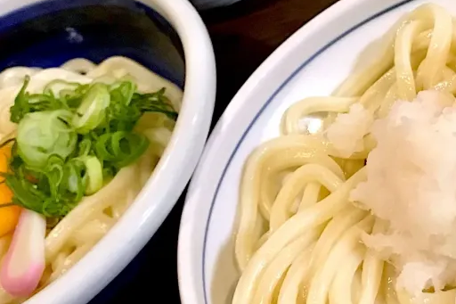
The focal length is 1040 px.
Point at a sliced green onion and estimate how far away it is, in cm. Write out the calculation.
Pixel: (76, 140)
Opposite edges: (8, 186), (165, 90)
Size in pixels = sqrt((165 - 8)^2 + (186 - 90)^2) = 184 px
Actual size: about 7.4 cm
Distance = focal length * actual size / size in pixels = 1040 * 7.4 / 184 = 41.8 cm
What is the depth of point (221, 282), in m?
0.381
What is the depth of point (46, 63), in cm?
47.4
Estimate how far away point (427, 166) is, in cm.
34.1
